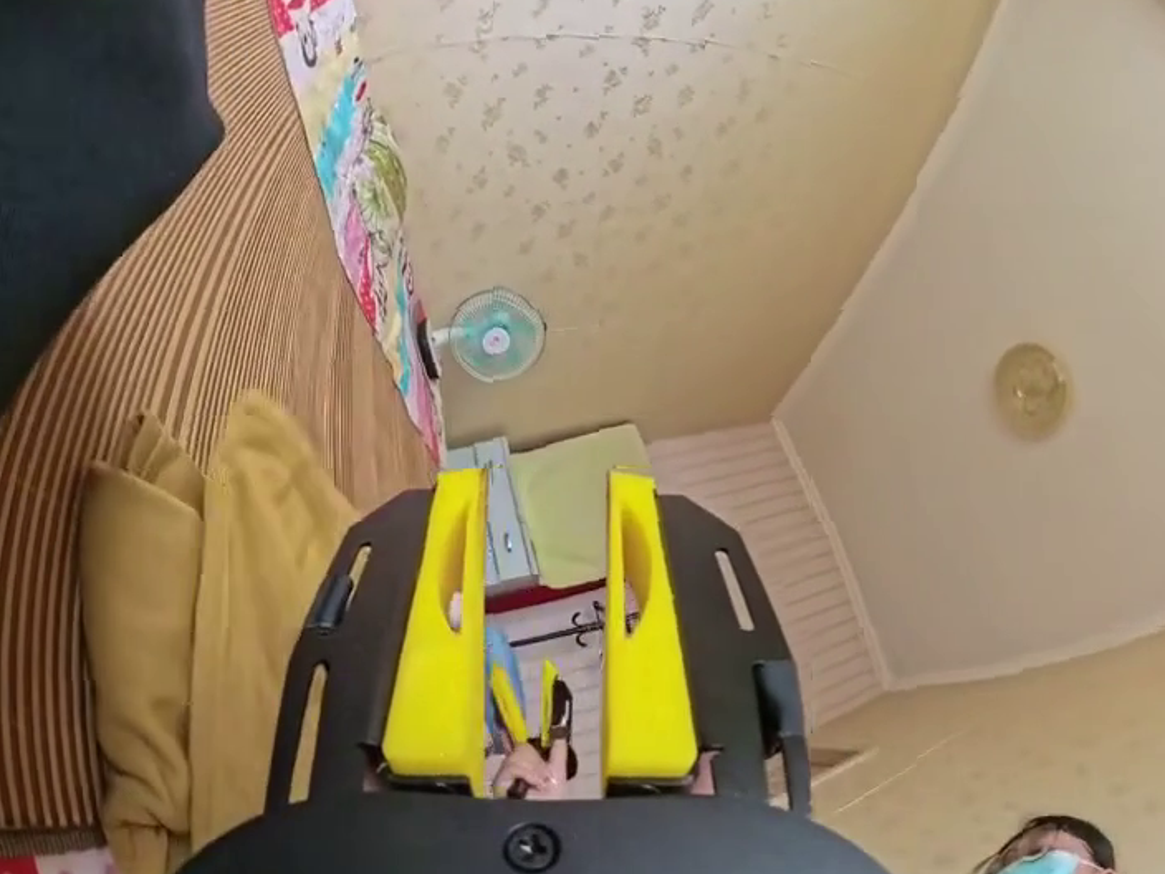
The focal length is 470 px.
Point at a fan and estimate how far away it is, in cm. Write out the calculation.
Location: (493, 333)
Edge pixels: (469, 298), (497, 381)
Apparent size = √((497 - 469)² + (381 - 298)²) = 88 px
Real size ≈ 35.2 cm
Distance = focal length × real size / apparent size = 470 × 35.2 / 88 = 188.0 cm
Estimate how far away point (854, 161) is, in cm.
156.2
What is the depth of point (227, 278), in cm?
32.5
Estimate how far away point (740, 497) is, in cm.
334.6
